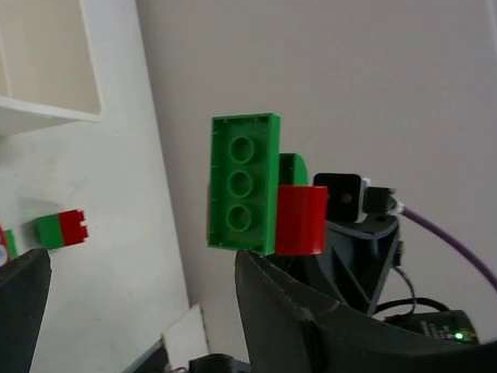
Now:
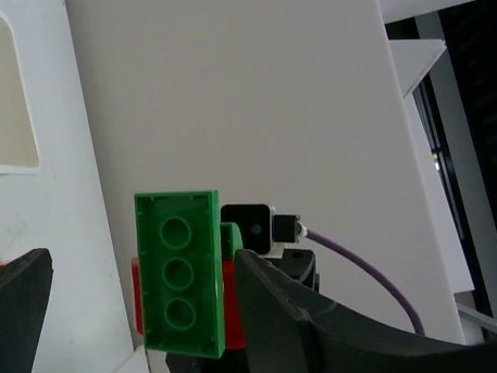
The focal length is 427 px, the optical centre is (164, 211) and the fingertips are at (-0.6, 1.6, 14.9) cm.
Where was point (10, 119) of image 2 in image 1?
[73, 64]
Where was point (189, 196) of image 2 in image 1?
[254, 117]
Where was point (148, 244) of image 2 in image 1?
[219, 159]
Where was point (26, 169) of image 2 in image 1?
[89, 115]
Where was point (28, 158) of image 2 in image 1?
[91, 104]
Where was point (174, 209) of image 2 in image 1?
[241, 130]
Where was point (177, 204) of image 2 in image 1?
[244, 125]
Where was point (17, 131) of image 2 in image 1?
[80, 76]
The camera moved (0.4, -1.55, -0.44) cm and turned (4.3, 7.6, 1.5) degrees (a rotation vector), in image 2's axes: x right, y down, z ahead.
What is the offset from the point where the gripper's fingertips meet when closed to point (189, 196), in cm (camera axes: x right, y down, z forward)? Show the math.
Match in image 1: (254, 117)
Lens distortion: small
Corrected for the turn = (254, 117) rotated by (-4.3, -7.6, -1.5) degrees = (193, 150)
Parallax in y = 150 - 196 = -46 px
Pixels from centre = 150 - 211 = -61 px
Depth = (focal length * move down - pixels from centre * move ahead) / parallax = (427 * (-1.55) - (-61) * (-0.44)) / (-46) = (-661.85 - 26.84) / (-46) = -688.69 / (-46) = 15.0 cm
Right of the camera = (x - centre x) * depth / focal length = (189 - 164) * 15.0 / 427 = 0.9 cm
Down from the camera = (y - centre y) * depth / focal length = (196 - 211) * 15.0 / 427 = -0.5 cm
From the fingertips = (right, down, depth) - fingertips = (0.9, -0.5, 15.0) - (-0.6, 1.6, 14.9) = (1.5, -2.1, 0.1) cm
Would closing now pinch that exact spot? no
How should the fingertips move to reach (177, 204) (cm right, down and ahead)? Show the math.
Match in image 1: (244, 125)
Lens distortion: small
Corrected for the turn = (244, 125) rotated by (-4.3, -7.6, -1.5) degrees = (184, 158)
Parallax in y = 158 - 204 = -46 px
Pixels from centre = 158 - 211 = -53 px
Depth = (focal length * move down - pixels from centre * move ahead) / parallax = (427 * (-1.55) - (-53) * (-0.44)) / (-46) = (-661.85 - 23.32) / (-46) = -685.17 / (-46) = 14.9 cm
Right of the camera = (x - centre x) * depth / focal length = (177 - 164) * 14.9 / 427 = 0.5 cm
Down from the camera = (y - centre y) * depth / focal length = (204 - 211) * 14.9 / 427 = -0.2 cm
From the fingertips = (right, down, depth) - fingertips = (0.5, -0.2, 14.9) - (-0.6, 1.6, 14.9) = (1.1, -1.8, 0.0) cm
Would closing now pinch that exact spot? maybe
